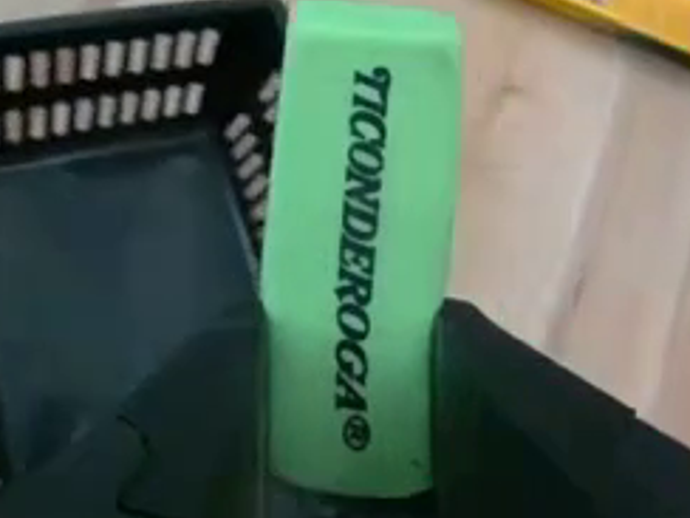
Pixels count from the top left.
If only the left half of the picture were blacked out, would the black basket at (72, 125) be mostly blacked out too?
Answer:
yes
Suppose the photo fades out column by column, beginning on the right. Is the black basket at (72, 125) gone before the middle of the picture?
Answer:
no
